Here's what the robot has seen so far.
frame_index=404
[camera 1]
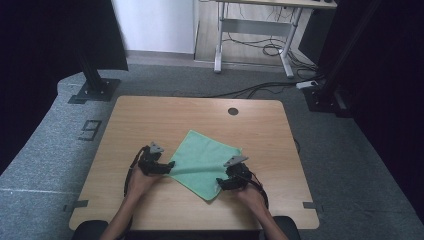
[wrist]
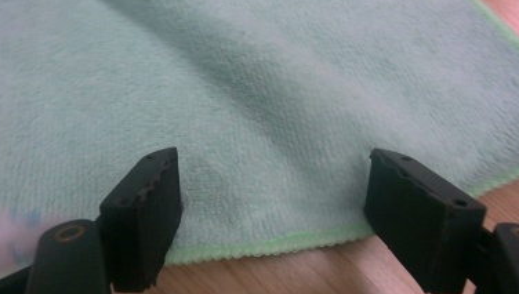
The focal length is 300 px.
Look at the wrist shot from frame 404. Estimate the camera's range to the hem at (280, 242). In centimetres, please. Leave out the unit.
10.4
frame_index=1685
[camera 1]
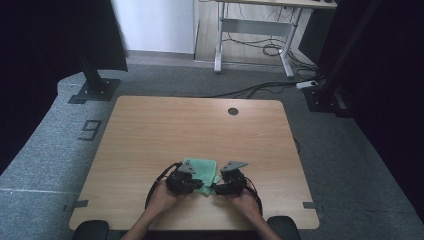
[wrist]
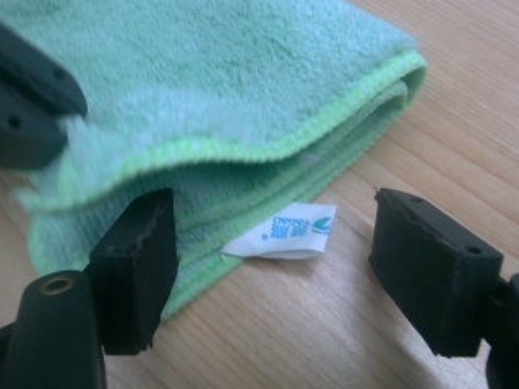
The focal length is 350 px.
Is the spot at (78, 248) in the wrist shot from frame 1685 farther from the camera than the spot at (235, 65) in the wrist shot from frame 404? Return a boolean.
False
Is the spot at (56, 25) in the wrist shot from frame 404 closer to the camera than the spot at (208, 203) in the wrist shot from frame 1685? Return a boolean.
False
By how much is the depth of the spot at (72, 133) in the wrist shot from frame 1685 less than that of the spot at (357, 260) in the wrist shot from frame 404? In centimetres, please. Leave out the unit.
2.0
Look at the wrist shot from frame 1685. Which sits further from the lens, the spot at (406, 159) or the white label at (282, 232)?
spot at (406, 159)
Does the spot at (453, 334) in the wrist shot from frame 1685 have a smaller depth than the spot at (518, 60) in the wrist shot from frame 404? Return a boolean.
True
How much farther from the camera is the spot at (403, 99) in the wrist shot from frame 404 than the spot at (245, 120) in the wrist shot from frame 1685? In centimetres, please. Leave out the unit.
2.2
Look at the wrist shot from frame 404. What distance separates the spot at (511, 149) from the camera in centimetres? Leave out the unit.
10.3
